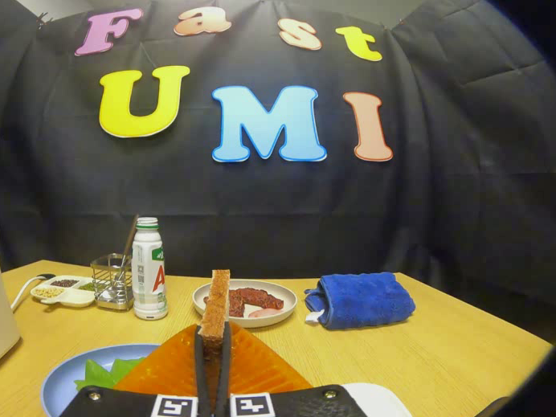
the blue plate z distance from camera:
13.5 cm
which nearer pixel (374, 255) or the divided condiment dish:
The divided condiment dish
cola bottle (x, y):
No cola bottle in view
spatial distance pixel (127, 35) to pixel (87, 64):
21.8 cm
can see the folded blue towel:
True
depth to pixel (198, 177):
72.1 cm
